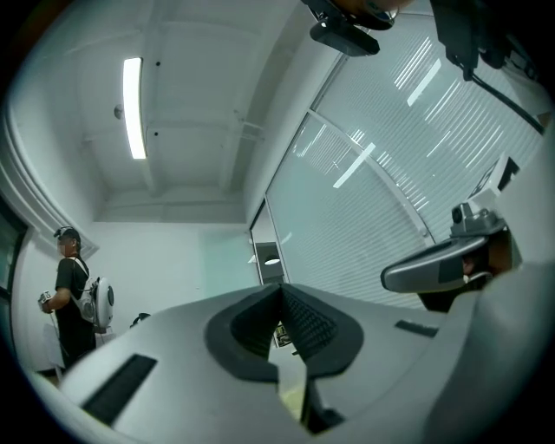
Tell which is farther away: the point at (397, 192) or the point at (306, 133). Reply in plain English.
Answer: The point at (306, 133) is further away.
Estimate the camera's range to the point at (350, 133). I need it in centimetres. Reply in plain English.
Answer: Maybe 62 cm.
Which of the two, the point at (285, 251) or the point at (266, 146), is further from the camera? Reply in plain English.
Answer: The point at (266, 146) is further away.
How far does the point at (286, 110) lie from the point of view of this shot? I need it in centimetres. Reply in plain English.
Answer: Its depth is about 123 cm.
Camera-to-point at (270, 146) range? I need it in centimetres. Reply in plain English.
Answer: Estimated at 159 cm.
